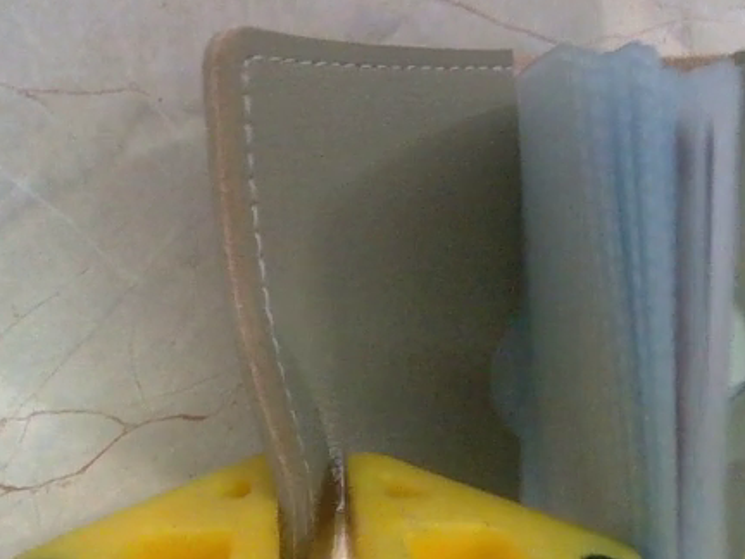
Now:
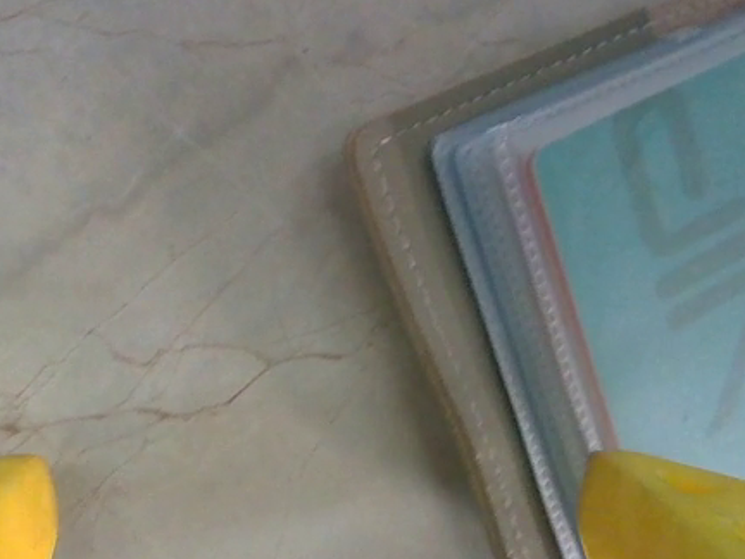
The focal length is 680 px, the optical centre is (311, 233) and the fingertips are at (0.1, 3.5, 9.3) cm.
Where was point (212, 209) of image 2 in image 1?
[60, 266]
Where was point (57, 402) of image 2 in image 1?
out of view
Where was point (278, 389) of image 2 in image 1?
[138, 453]
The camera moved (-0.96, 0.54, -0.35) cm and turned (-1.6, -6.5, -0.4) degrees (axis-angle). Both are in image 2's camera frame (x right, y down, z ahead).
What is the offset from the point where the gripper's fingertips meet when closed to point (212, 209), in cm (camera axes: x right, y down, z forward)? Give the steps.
Same point in image 1: (60, 266)
Lens distortion: small
With the camera's turn undone = (60, 266) rotated by (1.6, 6.5, 0.4) degrees = (145, 245)
Parallax in x = 145 - 212 = -67 px
Pixels from centre = 145 - 311 = -166 px
Depth = (focal length * move right - pixels from centre * move ahead) / parallax = (680 * (-0.96) - (-166) * (-0.35)) / (-67) = (-652.8 - 58.1) / (-67) = -710.9 / (-67) = 10.6 cm
Right of the camera = (x - centre x) * depth / focal length = (212 - 311) * 10.6 / 680 = -1.5 cm
Down from the camera = (y - centre y) * depth / focal length = (209 - 233) * 10.6 / 680 = -0.4 cm
From the fingertips = (right, down, depth) - fingertips = (-1.5, -0.4, 10.6) - (0.1, 3.5, 9.3) = (-1.6, -3.9, 1.3) cm
Would closing now pinch that exact spot? no
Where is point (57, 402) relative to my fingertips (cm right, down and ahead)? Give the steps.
Same point in image 1: out of view, so can't triangulate
Depth by eye: about 10.3 cm
Right of the camera = (x - centre x) * depth / focal length = (57 - 311) * 10.3 / 680 = -3.8 cm
Down from the camera = (y - centre y) * depth / focal length = (402 - 233) * 10.3 / 680 = 2.6 cm
From the fingertips = (right, down, depth) - fingertips = (-3.8, 2.6, 10.3) - (0.1, 3.5, 9.3) = (-3.9, -0.9, 1.0) cm
Would closing now pinch that exact spot? maybe
